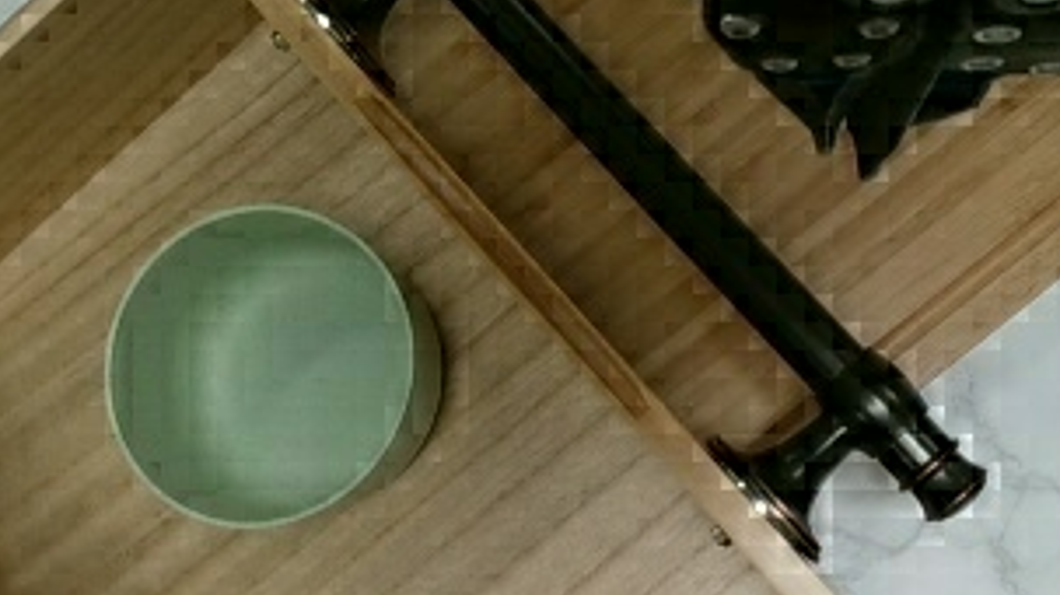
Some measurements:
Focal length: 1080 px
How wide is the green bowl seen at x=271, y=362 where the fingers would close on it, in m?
0.11 m.
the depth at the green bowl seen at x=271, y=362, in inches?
17 in.
